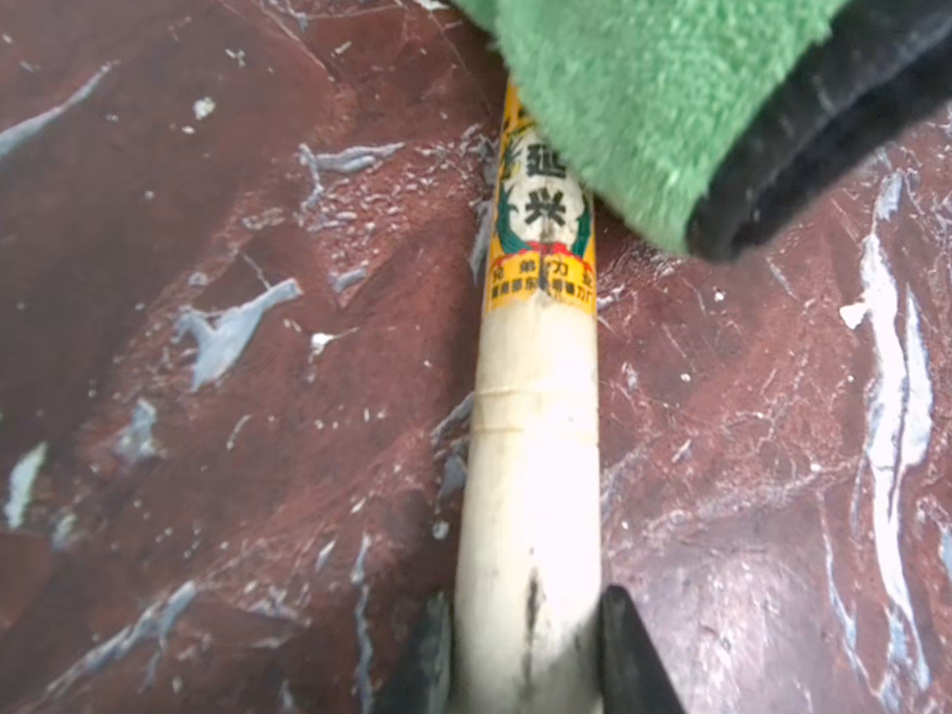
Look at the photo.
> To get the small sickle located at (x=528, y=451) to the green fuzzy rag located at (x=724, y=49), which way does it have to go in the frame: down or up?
up
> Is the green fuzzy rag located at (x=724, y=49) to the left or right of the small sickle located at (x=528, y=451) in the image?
right
